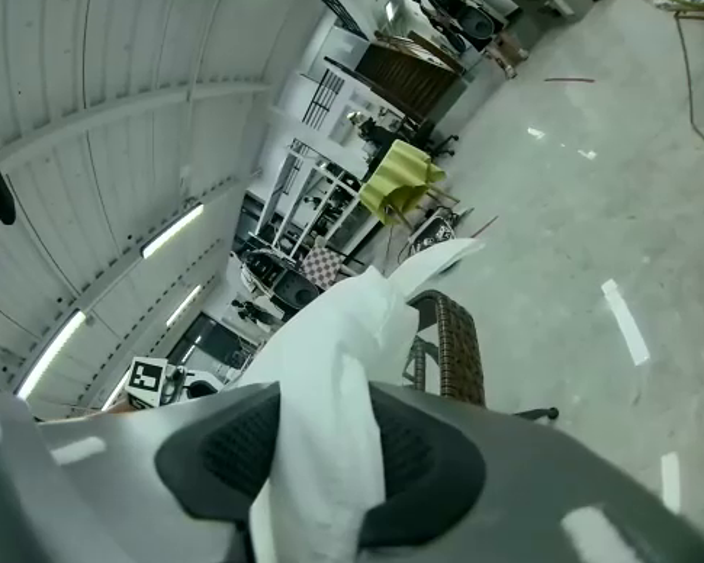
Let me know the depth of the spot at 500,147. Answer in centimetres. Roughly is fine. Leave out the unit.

152

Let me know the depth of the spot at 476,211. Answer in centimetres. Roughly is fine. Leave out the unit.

145

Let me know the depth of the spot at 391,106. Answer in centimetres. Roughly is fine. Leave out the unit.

403

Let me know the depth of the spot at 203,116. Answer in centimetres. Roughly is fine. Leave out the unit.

198

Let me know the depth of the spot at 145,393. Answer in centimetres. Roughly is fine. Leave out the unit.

24

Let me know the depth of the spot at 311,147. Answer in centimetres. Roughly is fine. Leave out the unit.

314

